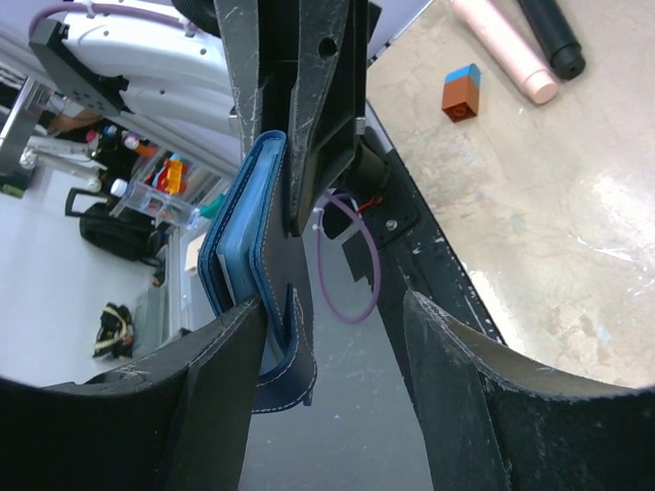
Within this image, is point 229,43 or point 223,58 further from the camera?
point 223,58

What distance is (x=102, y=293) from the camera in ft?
8.418

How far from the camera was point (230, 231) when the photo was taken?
12.8 cm

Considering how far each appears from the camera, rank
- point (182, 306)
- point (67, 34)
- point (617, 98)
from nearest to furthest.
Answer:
point (67, 34)
point (617, 98)
point (182, 306)

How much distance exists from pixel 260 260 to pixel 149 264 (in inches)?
122.61

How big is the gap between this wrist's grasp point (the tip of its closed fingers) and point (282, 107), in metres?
0.106

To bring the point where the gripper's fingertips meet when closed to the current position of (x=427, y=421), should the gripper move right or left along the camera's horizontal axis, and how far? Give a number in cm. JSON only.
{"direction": "right", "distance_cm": 2.6}

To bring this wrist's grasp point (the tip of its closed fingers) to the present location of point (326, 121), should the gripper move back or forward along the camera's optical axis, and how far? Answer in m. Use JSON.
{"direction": "forward", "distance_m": 0.048}

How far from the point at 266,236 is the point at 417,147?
1.444 ft

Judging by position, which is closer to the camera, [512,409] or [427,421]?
[512,409]

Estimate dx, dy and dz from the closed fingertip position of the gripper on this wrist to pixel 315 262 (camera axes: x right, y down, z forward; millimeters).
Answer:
(-27, -2, 434)

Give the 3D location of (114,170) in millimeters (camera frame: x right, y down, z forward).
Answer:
(-823, -303, 1483)

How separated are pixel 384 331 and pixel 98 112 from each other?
0.411 m

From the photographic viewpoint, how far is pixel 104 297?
2563mm

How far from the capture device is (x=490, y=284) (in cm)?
40.1

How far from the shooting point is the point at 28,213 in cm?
250.8

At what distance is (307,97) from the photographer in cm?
17.0

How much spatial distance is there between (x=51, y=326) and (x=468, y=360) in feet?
8.874

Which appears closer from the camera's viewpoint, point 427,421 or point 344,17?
point 427,421

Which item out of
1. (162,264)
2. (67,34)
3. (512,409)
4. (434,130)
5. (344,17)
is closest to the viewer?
(512,409)

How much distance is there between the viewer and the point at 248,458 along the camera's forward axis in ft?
1.795

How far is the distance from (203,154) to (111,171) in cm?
94.8

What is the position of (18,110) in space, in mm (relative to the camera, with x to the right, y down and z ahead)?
(-778, -346, 977)

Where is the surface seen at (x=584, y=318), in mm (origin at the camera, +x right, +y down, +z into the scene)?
(210, 56, 335)

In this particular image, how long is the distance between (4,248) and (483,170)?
2758 millimetres

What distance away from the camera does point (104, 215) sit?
6.629 feet

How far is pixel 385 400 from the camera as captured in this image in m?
0.431
